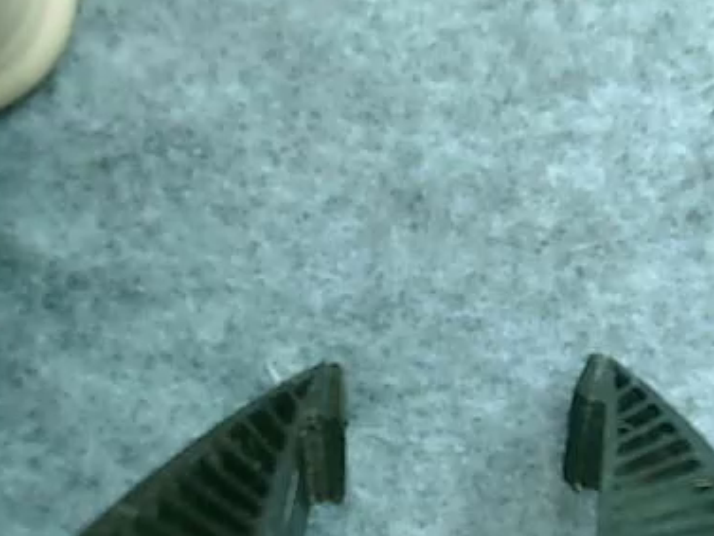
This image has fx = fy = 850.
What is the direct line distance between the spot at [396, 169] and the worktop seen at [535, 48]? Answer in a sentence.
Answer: The distance separating the spot at [396, 169] and the worktop seen at [535, 48] is roughly 0.030 m.
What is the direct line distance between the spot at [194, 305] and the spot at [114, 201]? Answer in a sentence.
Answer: The distance separating the spot at [194, 305] and the spot at [114, 201] is roughly 0.021 m.
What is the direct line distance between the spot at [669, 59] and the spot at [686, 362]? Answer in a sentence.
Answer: The distance separating the spot at [669, 59] and the spot at [686, 362] is roughly 0.050 m.
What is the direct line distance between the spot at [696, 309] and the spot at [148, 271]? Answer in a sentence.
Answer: The distance separating the spot at [696, 309] and the spot at [148, 271] is roughly 0.089 m.
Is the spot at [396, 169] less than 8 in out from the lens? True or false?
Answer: true
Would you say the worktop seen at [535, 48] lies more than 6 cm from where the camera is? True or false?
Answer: true
